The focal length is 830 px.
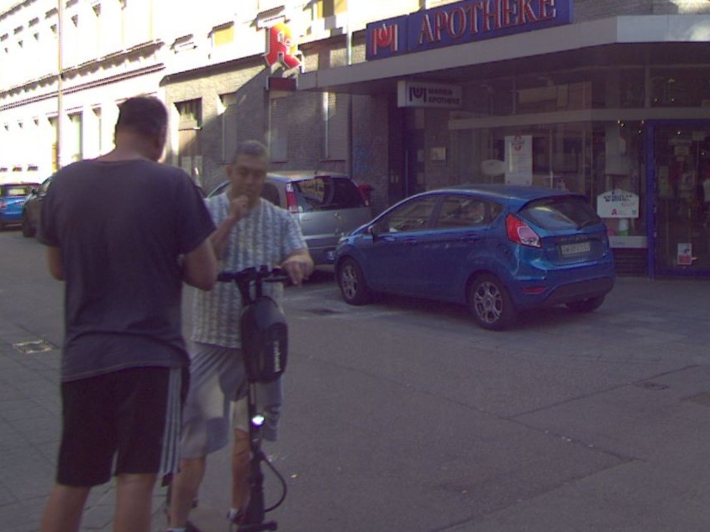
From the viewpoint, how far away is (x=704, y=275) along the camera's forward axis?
1141 cm

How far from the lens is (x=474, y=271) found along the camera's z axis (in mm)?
8988

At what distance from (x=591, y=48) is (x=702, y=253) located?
506 centimetres

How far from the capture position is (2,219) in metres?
24.7

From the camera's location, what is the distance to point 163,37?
2414 centimetres

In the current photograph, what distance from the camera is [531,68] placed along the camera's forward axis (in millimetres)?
12687

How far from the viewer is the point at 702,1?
10.7 metres

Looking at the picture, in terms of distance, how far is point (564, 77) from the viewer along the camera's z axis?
13.4 meters

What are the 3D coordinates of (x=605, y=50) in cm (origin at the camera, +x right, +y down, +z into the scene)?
(335, -276, 1077)

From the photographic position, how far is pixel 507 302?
28.0 feet

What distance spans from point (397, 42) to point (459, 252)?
204 inches

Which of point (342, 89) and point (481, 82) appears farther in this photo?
point (342, 89)

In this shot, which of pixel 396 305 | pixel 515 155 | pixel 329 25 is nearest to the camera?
pixel 396 305

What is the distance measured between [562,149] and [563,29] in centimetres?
365

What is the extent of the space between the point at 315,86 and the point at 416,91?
104 inches

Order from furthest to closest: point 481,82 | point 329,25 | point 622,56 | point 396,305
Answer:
1. point 329,25
2. point 481,82
3. point 622,56
4. point 396,305

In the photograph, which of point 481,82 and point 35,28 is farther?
point 35,28

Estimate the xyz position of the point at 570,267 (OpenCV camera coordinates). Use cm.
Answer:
(221, 1, 846)

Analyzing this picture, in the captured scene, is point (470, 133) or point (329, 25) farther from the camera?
point (329, 25)

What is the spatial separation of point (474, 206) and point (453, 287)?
2.90 ft

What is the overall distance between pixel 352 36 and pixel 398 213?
737 cm

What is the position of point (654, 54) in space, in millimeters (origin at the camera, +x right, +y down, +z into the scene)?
(4217, -2864, 11291)

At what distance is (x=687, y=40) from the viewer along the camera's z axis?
32.1 feet
